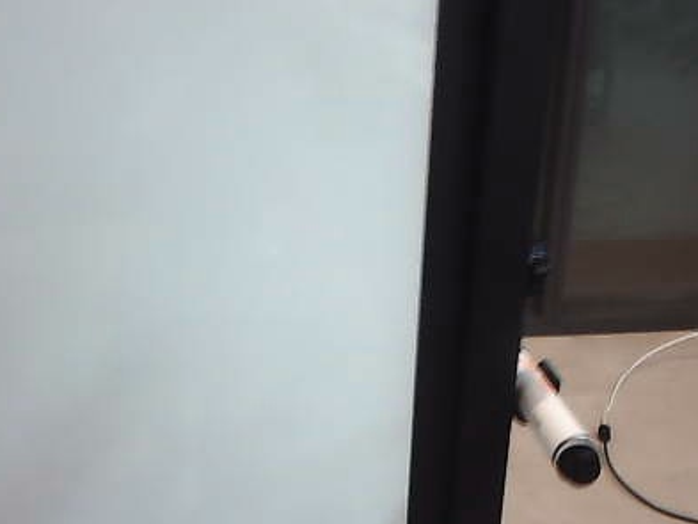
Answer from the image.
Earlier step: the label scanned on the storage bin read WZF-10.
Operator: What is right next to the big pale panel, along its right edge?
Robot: A black vertical post
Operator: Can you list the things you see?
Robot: Pale panel, black post, white cylindrical object with a black end, thin cable, dark glassy panel, tan surface
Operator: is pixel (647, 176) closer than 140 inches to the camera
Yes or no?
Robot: yes
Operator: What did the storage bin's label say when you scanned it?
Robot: WZF-10
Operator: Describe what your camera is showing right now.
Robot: A large, plain pale panel fills the left side, bordered by a black vertical post, with a white cylindrical object and a thin cable on a tan surface at the lower right, below a dark glassy panel.
